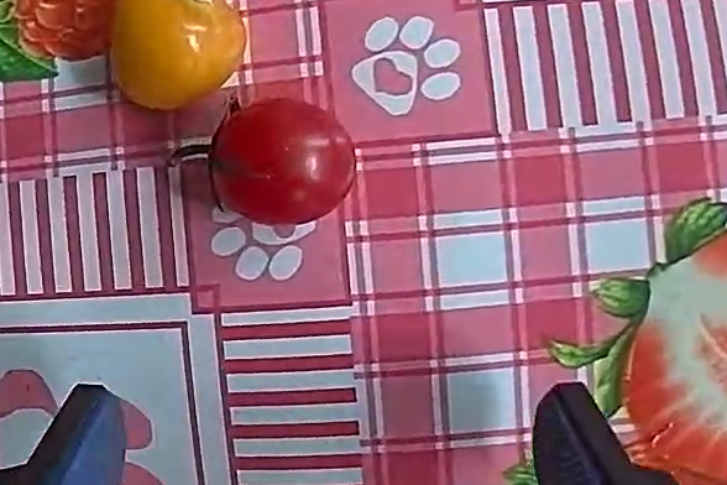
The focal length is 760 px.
Query: In a top-to-bottom list of what's in the photo, would the yellow tomato @ (176, 38) be placed ahead of the bright red tomato @ (280, 156)?
A: yes
B: no
Result: A: yes
Query: If the photo were rotated 90 degrees clockwise, which would be further left: the yellow tomato @ (176, 38) or the bright red tomato @ (280, 156)?
A: the yellow tomato
B: the bright red tomato
Result: B: the bright red tomato
